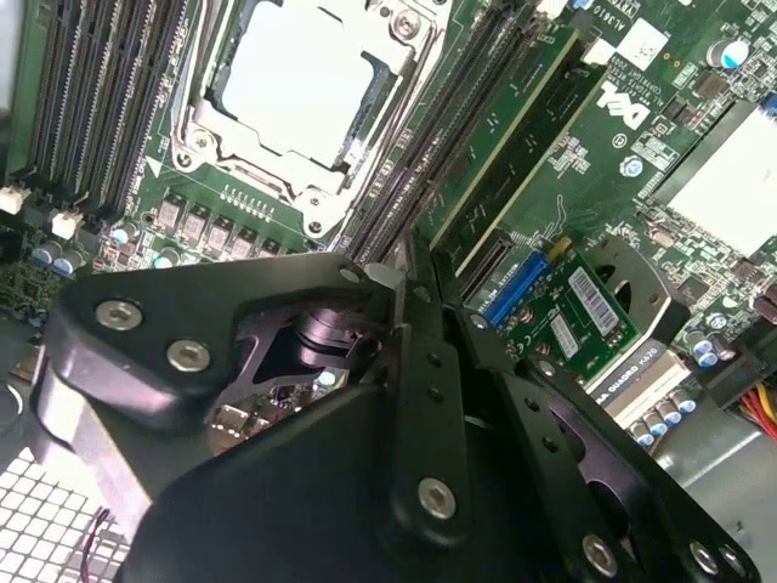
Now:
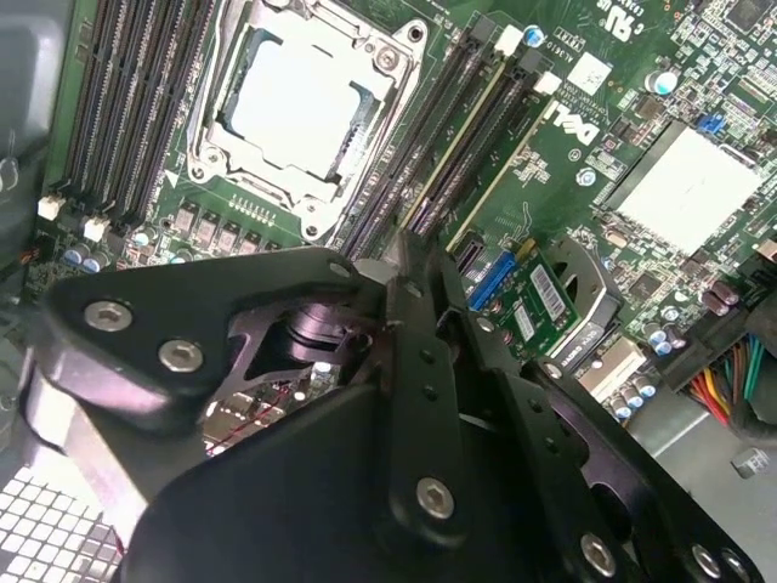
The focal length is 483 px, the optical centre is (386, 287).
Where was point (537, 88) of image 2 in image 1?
[585, 59]
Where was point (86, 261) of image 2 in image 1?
[57, 261]
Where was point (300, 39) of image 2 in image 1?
[303, 0]
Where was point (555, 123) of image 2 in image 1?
[599, 103]
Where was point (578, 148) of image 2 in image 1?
[624, 133]
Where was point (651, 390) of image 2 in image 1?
[691, 405]
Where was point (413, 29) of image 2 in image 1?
out of view
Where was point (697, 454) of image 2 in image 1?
[748, 480]
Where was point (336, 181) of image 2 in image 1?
[344, 170]
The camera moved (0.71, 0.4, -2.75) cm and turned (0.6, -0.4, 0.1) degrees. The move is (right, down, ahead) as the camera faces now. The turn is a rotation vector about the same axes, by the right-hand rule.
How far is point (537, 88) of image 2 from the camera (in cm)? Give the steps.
Match in image 1: (585, 59)
Lens distortion: small
Corrected for the turn = (585, 59) rotated by (-0.6, 0.4, -0.1) degrees = (588, 64)
Disparity in x = 588 - 537 = 51 px
Pixels from centre = 588 - 386 = 202 px
Depth = (focal length · move right - pixels from centre · move ahead) / disparity = (483 · 0.71 - 202 · (-2.75)) / 51 = (342.93 - (-555.5)) / 51 = 898.43 / 51 = 17.6 cm
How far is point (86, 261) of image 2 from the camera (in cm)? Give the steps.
Match in image 1: (57, 261)
Lens distortion: small
Corrected for the turn = (57, 261) rotated by (-0.6, 0.4, -0.1) degrees = (62, 267)
Disparity in x = 62 - 86 = -24 px
Pixels from centre = 62 - 386 = -324 px
Depth = (focal length · move right - pixels from centre · move ahead) / disparity = (483 · 0.71 - (-324) · (-2.75)) / (-24) = (342.93 - 891) / (-24) = -548.07 / (-24) = 22.8 cm
